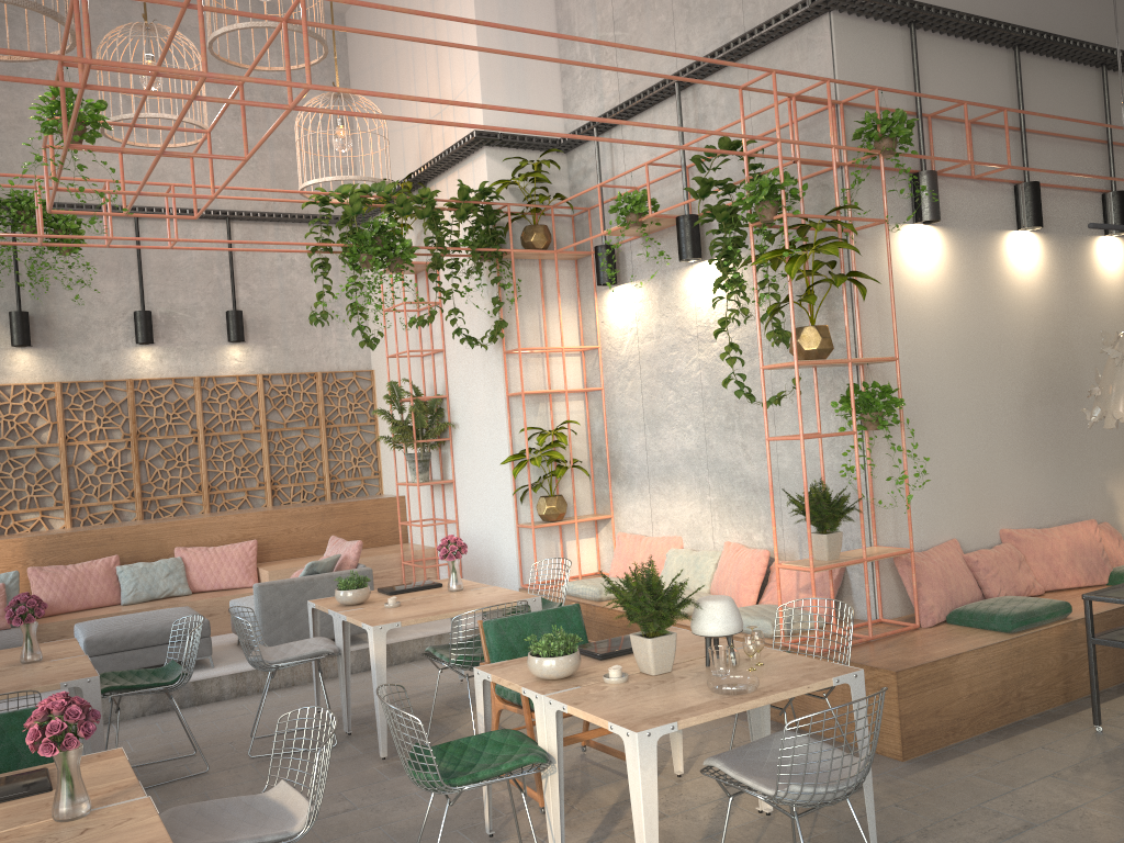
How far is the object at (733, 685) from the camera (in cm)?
404.5
